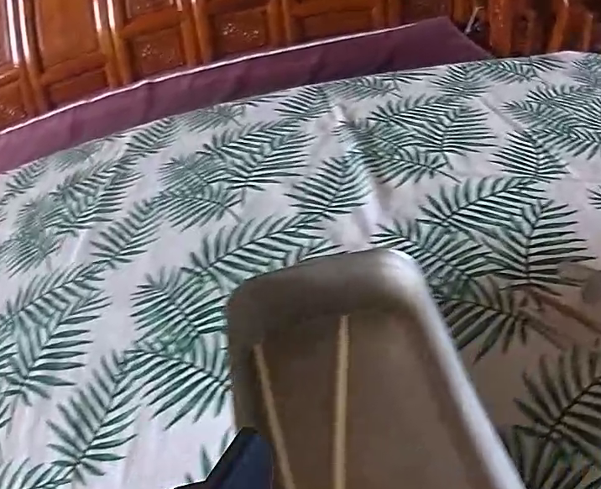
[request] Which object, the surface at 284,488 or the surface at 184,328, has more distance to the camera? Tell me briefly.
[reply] The surface at 184,328, I'd say.
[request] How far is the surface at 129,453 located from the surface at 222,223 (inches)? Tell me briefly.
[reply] 9.2 inches or so.
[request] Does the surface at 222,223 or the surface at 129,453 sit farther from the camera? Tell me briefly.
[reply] Looks like the surface at 222,223.
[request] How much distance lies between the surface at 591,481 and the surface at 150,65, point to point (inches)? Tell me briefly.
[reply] Roughly 52.8 inches.
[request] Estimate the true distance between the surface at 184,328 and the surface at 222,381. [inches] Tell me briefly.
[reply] About 2.5 inches, straight-line.
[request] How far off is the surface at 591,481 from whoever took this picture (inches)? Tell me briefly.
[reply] The camera is 9.0 inches from the surface at 591,481.
